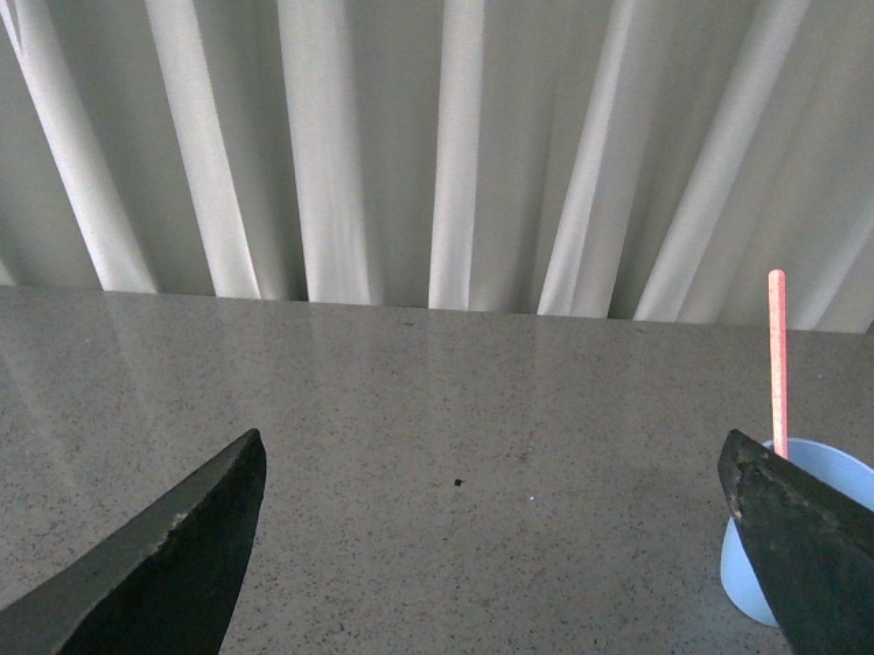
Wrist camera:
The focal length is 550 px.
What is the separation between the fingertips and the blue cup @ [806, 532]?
51 millimetres from the fingertips.
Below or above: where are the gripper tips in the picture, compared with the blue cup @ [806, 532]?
In the picture, the gripper tips are above the blue cup @ [806, 532].
